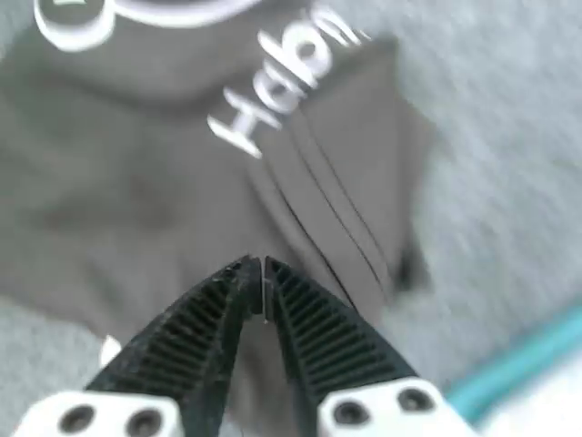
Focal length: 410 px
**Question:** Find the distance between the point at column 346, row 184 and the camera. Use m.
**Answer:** From the viewpoint of this photo, the point at column 346, row 184 is 0.163 m away.

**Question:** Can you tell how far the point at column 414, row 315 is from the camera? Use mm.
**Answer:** The z-distance from the camera to the point at column 414, row 315 is 195 mm.

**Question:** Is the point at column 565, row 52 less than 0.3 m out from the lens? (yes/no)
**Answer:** yes

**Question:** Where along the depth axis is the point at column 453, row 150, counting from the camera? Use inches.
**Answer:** In this image, the depth of the point at column 453, row 150 is roughly 6.8 in.

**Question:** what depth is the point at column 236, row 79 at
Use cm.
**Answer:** From where the picture was taken, the point at column 236, row 79 is about 15.5 cm away.

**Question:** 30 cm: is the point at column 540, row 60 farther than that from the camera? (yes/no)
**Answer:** no

